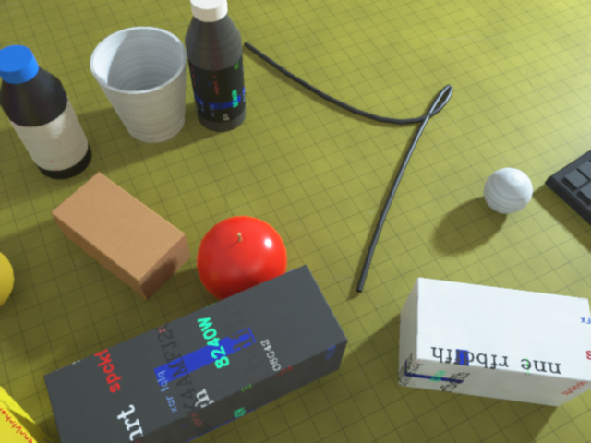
From where the picture was taken, the box at <495, 342> is about 404 millimetres away.
Along the camera's viewing axis, the bottle at <42, 114> is 475 millimetres out.
The distance from the box at <495, 342> to the ball at <508, 190> is 165 millimetres.
Between point <548, 331> and the ball at <508, 190>, the one lying at greater depth is the ball at <508, 190>.
Point <424, 358> has a depth from the camera of 397 millimetres.
The range from the camera to point <61, 207> is 485 millimetres.
The camera sees point <162, 335> at a depth of 398 millimetres.
